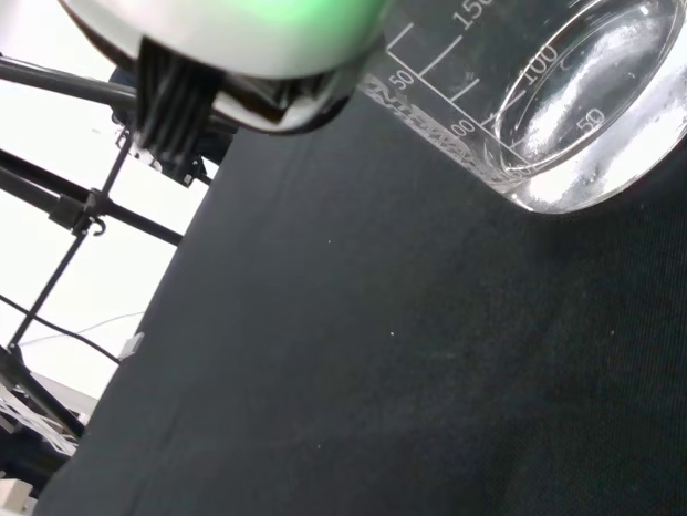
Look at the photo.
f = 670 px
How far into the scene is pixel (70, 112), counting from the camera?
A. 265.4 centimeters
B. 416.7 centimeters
A
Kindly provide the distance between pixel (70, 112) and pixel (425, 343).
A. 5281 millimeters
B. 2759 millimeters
B
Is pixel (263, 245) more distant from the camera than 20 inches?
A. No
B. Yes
A
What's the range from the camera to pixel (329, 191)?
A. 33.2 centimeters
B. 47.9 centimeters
A
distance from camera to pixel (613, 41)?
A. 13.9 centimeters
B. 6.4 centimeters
A
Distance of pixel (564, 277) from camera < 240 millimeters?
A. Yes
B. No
A
